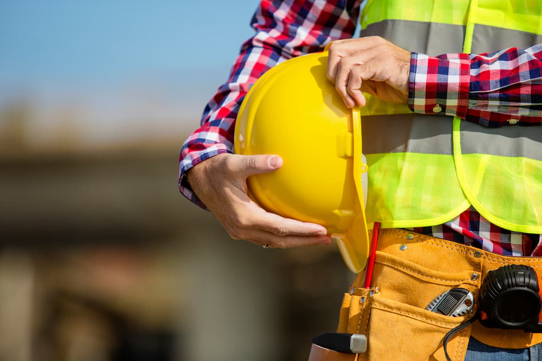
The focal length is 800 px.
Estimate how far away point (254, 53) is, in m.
1.184
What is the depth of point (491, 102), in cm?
94.3
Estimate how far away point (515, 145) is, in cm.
96.5
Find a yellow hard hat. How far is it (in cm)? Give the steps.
Pixel: (307, 152)
Edges: (274, 67), (354, 270)
Span in pixels = sqrt((354 - 274)**2 + (270 - 67)**2) = 218 px
True span ~ 27.0 cm
Depth = focal length * true span / span in pixels = 800 * 27.0 / 218 = 99.1 cm
